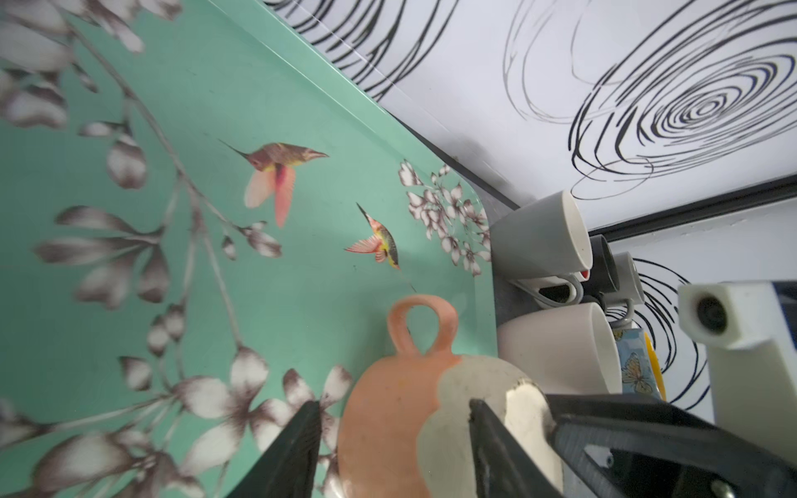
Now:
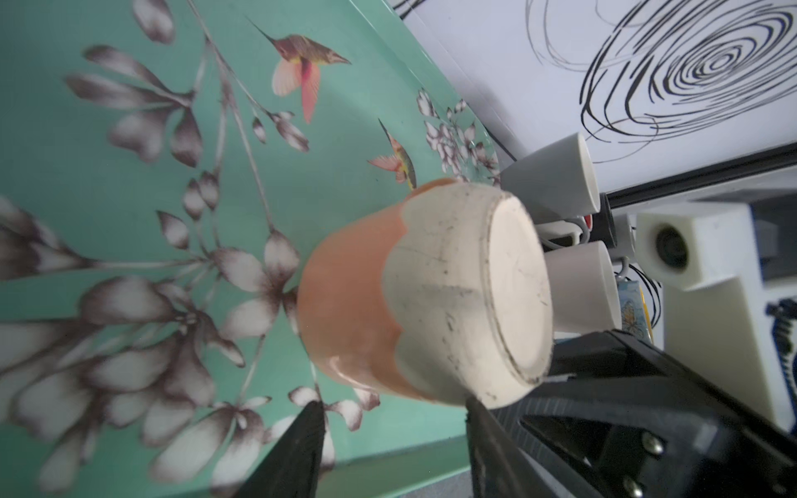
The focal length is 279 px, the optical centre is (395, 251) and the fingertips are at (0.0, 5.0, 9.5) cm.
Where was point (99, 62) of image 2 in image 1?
[69, 223]
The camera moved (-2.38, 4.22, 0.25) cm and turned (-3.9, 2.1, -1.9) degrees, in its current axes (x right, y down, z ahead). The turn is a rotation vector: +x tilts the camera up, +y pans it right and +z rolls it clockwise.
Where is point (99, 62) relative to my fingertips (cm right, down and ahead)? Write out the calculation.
Match in image 1: (69, 223)
Lens distortion: small
With the camera's turn undone = (69, 223) rotated by (3.9, -2.1, 1.9) degrees = (41, 190)
Parallax in y = 190 - 62 = 128 px
Pixels from centre = 190 - 251 = -61 px
Depth = (focal length * move down - pixels from centre * move ahead) / parallax = (279 * 4.22 - (-61) * 0.25) / 128 = (1177.38 - (-15.25)) / 128 = 1192.63 / 128 = 9.3 cm
Right of the camera: about -9.9 cm
Down from the camera: about -5.9 cm
From the fingertips = (right, down, depth) - fingertips = (-9.9, -5.9, 9.3) - (0.0, 5.0, 9.5) = (-9.9, -10.9, -0.2) cm
Between the fingers? no
